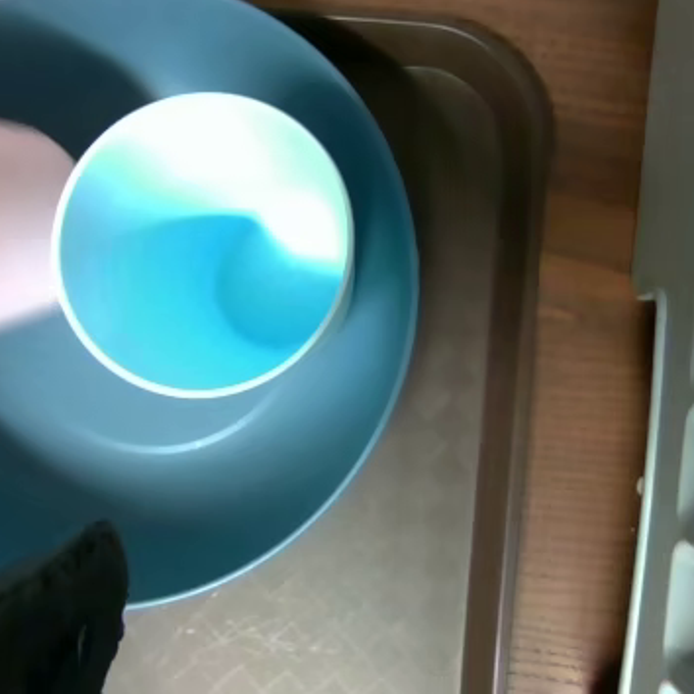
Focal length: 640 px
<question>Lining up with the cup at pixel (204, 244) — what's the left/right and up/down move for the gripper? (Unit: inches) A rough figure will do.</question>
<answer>3 to the left, 0 up</answer>
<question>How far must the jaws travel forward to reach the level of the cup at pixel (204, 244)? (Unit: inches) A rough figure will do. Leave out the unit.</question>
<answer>6</answer>
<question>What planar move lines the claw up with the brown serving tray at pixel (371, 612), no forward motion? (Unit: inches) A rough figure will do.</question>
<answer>1 to the left, 5 down</answer>
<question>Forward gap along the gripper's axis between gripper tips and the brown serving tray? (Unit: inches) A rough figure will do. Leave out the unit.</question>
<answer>4</answer>
